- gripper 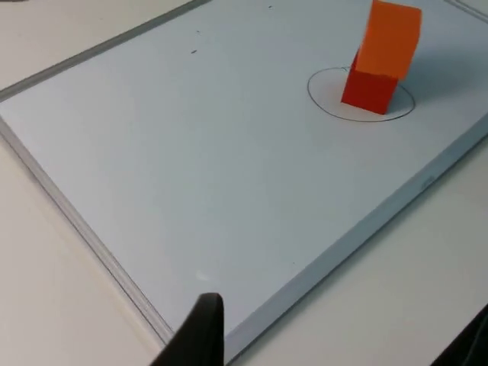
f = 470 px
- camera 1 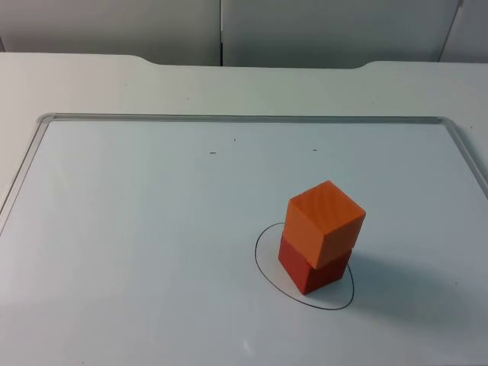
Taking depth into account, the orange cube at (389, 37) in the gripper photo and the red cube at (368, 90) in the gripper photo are 0.063 metres apart.
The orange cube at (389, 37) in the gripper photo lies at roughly 0.448 metres from the camera.
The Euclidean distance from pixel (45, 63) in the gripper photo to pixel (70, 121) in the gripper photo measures 0.116 metres.
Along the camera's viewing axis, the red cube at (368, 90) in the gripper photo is 0.497 metres out.
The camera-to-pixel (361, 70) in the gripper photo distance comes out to 0.478 metres.
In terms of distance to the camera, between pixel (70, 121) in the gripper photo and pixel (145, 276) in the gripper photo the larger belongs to pixel (70, 121) in the gripper photo.
